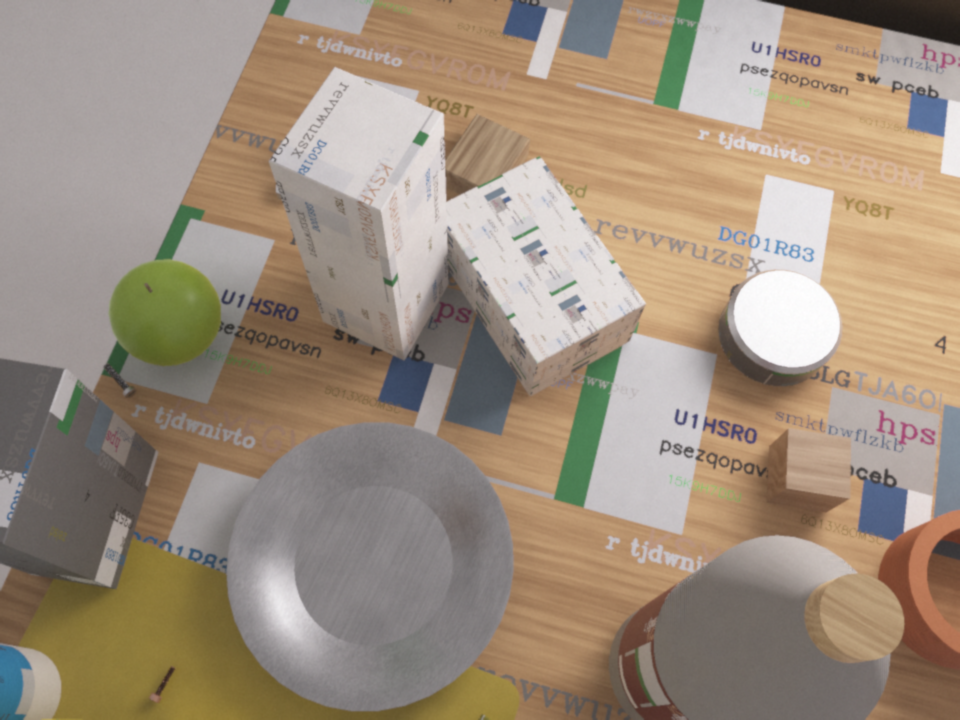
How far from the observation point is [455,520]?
0.64 meters

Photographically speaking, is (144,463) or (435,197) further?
(144,463)

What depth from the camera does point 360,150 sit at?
50.8cm

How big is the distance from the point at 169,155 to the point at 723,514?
1347 millimetres

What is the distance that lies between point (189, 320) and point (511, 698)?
33.8 centimetres

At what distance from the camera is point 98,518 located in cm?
57.9

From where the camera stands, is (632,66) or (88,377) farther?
(88,377)

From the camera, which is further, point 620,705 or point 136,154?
point 136,154

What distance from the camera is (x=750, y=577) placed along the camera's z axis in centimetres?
38.4

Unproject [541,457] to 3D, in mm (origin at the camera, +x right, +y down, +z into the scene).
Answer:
(45, 71, 668)

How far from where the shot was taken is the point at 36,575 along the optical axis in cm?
62.7

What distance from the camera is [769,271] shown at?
2.267 feet

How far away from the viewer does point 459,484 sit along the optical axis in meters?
0.64

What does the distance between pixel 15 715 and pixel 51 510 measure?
0.442 ft

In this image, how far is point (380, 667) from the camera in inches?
23.67

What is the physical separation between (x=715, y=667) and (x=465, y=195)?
39.5 cm

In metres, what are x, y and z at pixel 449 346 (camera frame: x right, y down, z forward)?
(-0.023, -0.010, 0.700)
